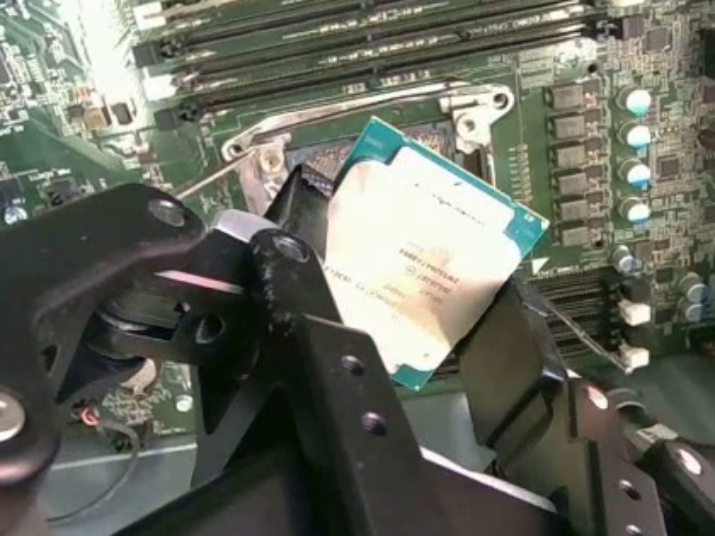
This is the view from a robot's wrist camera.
From the surface at (690, 276) to the surface at (264, 307) it is two hundred eighteen millimetres.
Comparing the surface at (177, 380) with the surface at (264, 307), the nearer to the camera is the surface at (264, 307).
The estimated depth of the surface at (288, 278) from the camera is one hundred nine millimetres.
Seen from the camera, the surface at (591, 307) lies at a depth of two hundred sixty-eight millimetres.
